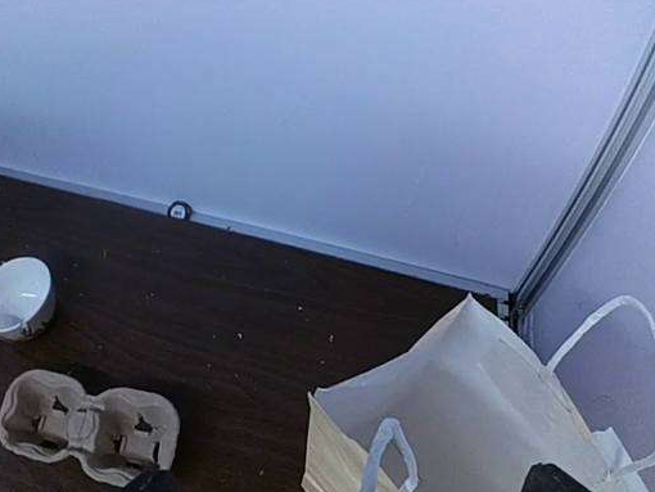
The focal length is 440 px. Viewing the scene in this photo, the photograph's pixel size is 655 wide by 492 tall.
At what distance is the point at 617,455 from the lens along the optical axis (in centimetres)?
19.1

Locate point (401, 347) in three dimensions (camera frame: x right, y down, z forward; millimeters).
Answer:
(93, 127, 533)

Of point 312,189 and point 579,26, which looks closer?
point 579,26

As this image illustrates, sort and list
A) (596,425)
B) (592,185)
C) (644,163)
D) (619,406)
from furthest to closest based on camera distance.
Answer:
(592,185) → (644,163) → (596,425) → (619,406)

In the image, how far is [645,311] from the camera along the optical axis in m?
0.321

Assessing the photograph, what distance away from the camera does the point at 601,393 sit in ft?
1.160

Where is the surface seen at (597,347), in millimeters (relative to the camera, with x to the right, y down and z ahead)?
(284, 104, 389)

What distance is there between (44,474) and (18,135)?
602 mm

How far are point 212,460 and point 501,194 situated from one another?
46.3 cm

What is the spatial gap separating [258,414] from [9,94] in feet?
2.214

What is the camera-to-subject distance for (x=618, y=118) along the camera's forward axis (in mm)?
404

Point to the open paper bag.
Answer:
(491,438)

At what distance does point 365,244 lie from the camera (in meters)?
0.639

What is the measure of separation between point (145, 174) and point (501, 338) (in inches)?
23.27

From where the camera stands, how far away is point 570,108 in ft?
1.370

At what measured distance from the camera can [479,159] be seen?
49.6 centimetres

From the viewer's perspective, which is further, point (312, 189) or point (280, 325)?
point (312, 189)

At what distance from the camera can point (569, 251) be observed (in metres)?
0.509
